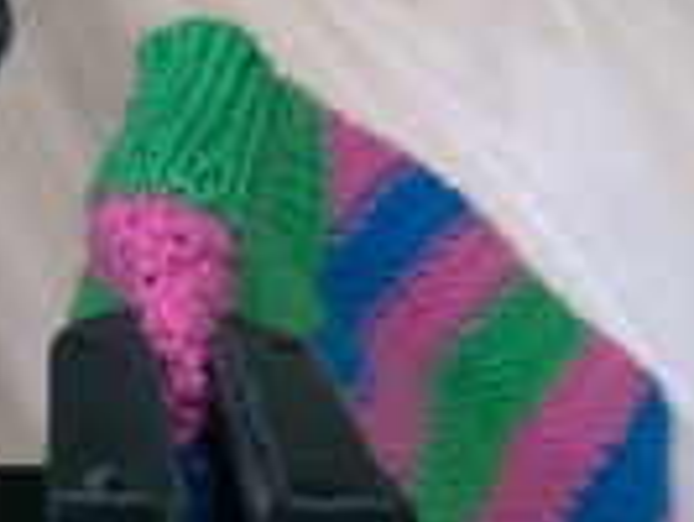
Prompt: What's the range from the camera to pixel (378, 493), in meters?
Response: About 0.08 m

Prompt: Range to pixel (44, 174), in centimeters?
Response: About 28 cm

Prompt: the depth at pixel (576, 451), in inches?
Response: About 9 in

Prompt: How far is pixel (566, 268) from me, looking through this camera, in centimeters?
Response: About 26 cm

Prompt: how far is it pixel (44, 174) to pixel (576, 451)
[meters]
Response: About 0.14 m

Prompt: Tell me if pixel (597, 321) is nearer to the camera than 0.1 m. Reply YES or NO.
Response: NO

